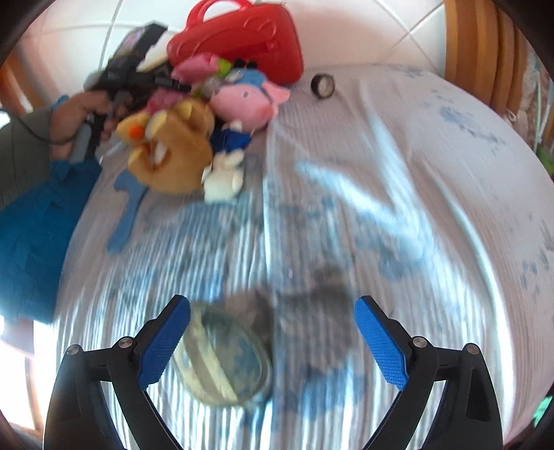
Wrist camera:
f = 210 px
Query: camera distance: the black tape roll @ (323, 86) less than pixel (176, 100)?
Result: no
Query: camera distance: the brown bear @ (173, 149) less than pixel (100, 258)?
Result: yes
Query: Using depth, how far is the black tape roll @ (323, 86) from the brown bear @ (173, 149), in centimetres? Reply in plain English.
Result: A straight line from the black tape roll @ (323, 86) to the brown bear @ (173, 149) would be 32.0 cm long.
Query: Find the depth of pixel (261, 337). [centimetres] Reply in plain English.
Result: Pixel (261, 337) is at a depth of 17.5 cm.
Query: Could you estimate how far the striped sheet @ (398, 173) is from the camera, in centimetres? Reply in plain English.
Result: The striped sheet @ (398, 173) has a depth from the camera of 21.2 cm.
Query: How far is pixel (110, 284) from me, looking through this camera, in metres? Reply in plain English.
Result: Pixel (110, 284) appears at a camera distance of 0.253 m.
